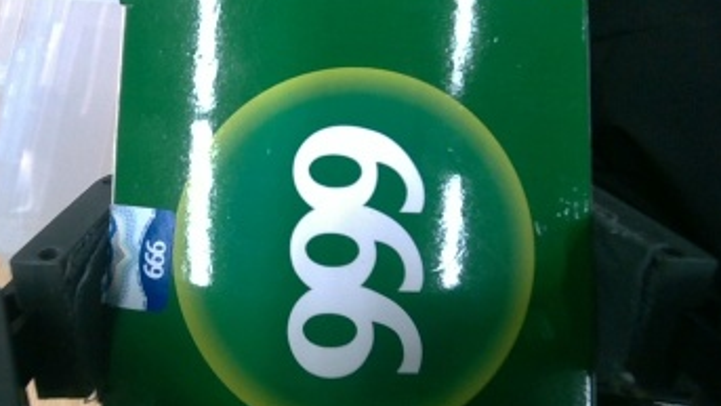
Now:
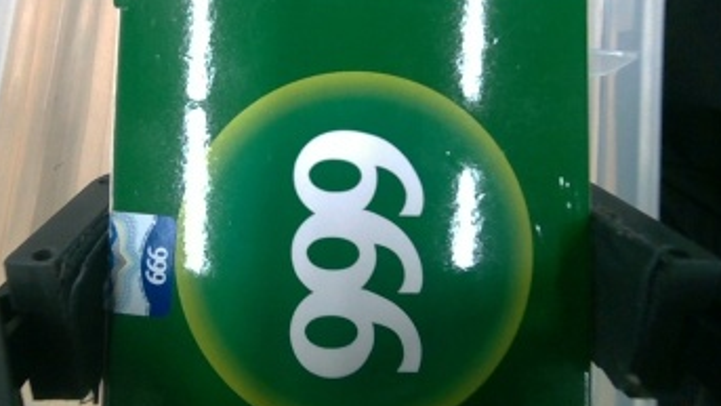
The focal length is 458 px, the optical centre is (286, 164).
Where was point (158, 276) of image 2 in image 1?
moved
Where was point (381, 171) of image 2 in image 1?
moved
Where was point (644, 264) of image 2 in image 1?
on the gripper
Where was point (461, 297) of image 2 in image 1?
moved
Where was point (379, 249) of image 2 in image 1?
moved
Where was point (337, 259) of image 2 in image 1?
moved
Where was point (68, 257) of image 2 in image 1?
on the gripper
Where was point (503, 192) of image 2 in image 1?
moved
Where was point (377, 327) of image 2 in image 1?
moved
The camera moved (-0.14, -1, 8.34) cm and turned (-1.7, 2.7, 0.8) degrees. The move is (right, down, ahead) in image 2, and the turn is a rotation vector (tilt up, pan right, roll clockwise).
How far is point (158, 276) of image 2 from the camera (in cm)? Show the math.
Same point in image 1: it moved, so can't triangulate
Depth by eye ~ 7.3 cm
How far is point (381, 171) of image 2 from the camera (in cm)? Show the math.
Same point in image 1: it moved, so can't triangulate
Depth by eye ~ 7.2 cm
